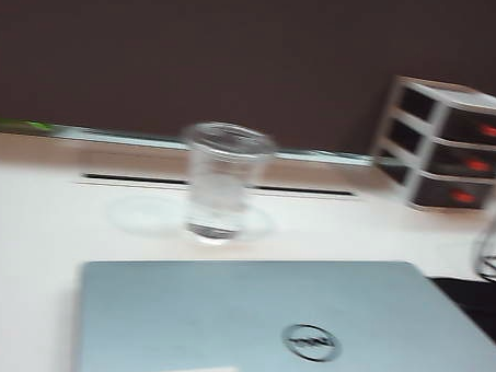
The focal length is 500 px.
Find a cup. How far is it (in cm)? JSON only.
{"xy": [229, 154], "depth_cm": 45.8}
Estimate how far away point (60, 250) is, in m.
0.448
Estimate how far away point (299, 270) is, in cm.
45.2
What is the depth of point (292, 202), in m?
0.654
